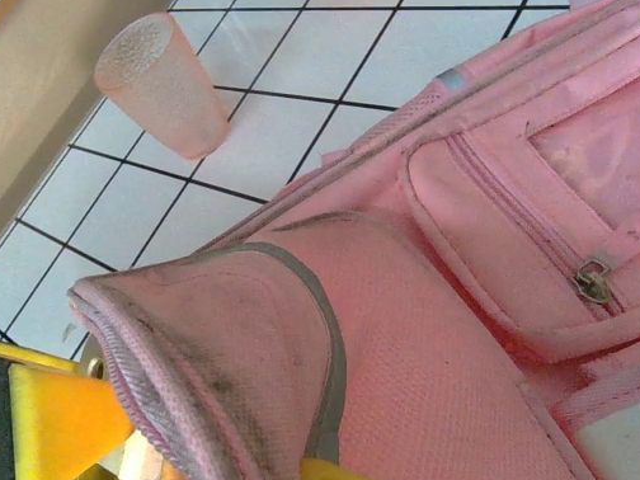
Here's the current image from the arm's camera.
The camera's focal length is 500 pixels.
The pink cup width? 7 centimeters
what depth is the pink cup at 35 centimeters
